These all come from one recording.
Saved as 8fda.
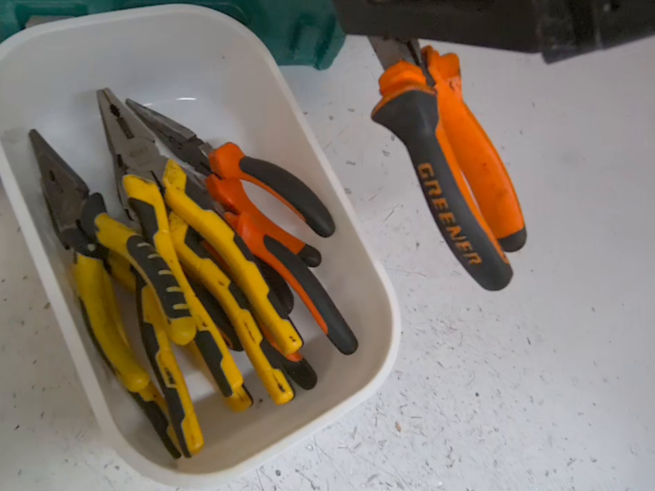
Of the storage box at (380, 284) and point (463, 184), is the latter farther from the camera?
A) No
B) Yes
A) No
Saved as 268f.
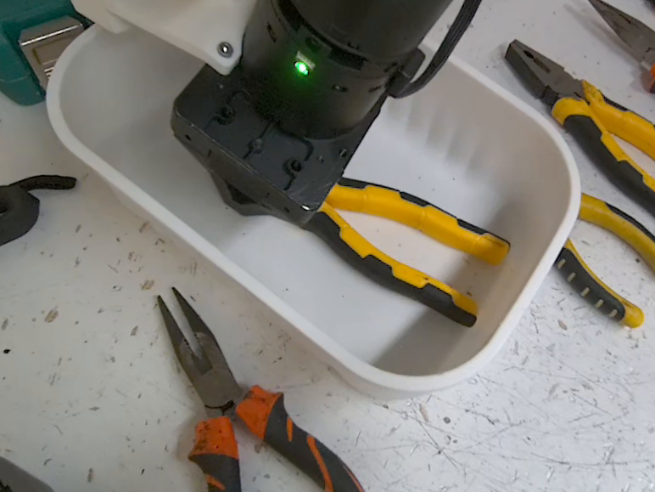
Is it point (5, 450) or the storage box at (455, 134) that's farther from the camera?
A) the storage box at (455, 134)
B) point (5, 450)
A) the storage box at (455, 134)
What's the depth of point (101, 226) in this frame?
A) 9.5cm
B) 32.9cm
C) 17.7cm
B) 32.9cm
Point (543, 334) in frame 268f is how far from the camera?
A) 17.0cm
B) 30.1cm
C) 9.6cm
B) 30.1cm
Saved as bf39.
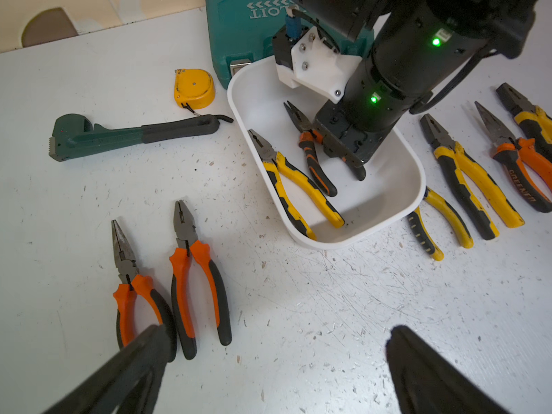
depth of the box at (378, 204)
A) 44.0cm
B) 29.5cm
B) 29.5cm
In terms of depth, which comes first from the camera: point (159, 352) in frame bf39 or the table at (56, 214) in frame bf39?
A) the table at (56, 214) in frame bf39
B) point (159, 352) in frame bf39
B) point (159, 352) in frame bf39
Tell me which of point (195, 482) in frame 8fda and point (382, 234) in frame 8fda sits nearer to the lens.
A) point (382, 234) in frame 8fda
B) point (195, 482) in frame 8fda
B) point (195, 482) in frame 8fda
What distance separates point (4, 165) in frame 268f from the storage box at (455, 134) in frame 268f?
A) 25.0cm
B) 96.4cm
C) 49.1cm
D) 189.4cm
A) 25.0cm
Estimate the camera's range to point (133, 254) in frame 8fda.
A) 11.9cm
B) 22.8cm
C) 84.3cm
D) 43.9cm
B) 22.8cm
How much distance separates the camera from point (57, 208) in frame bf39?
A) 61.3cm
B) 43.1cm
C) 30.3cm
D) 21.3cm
C) 30.3cm
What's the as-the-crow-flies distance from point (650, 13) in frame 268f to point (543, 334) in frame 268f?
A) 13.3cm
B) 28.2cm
B) 28.2cm
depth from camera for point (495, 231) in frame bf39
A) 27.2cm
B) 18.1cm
A) 27.2cm
